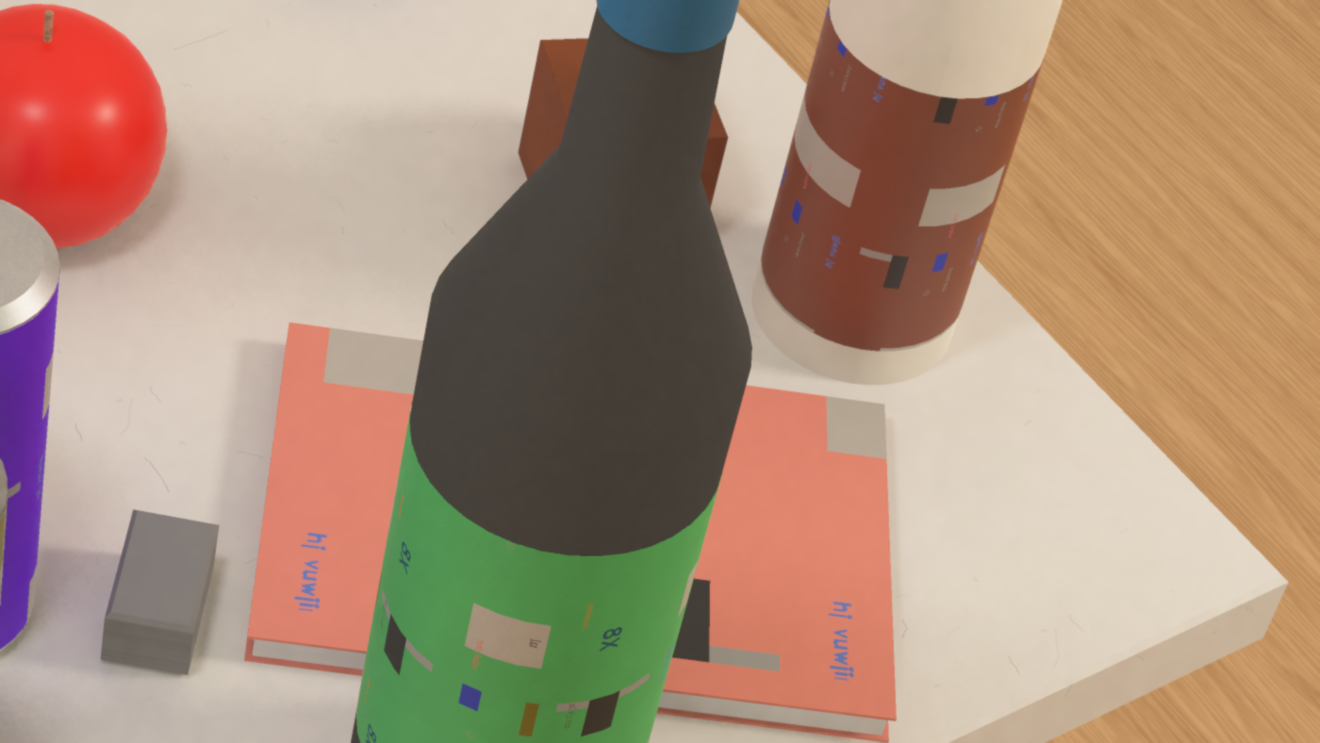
Of the spot at (1058, 144) and the block near (159, 592), which sits deeper in the scene? Tell me briefly.
The spot at (1058, 144) sits farther back.
The spot at (138, 117) is how far from the camera? Round it. Tell me briefly.
Close to 1.04 m.
For this photo, is the spot at (739, 451) or the spot at (991, 234) closer to the camera? Tell me briefly.
The spot at (739, 451) is the nearer one.
